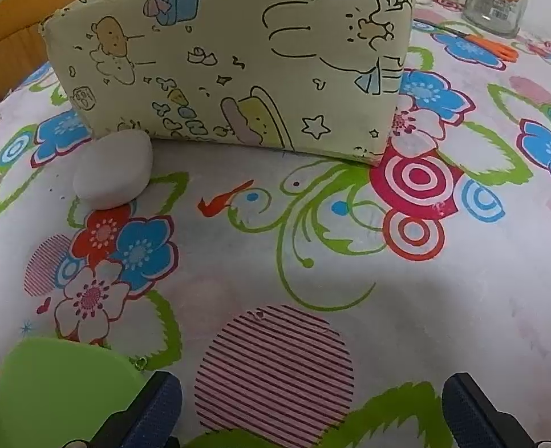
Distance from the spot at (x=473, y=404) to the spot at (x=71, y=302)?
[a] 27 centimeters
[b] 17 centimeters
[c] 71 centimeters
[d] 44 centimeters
[b] 17 centimeters
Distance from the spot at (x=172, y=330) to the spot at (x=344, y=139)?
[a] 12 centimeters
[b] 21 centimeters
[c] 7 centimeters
[a] 12 centimeters
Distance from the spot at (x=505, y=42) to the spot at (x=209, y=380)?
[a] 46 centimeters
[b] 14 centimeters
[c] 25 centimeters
[a] 46 centimeters
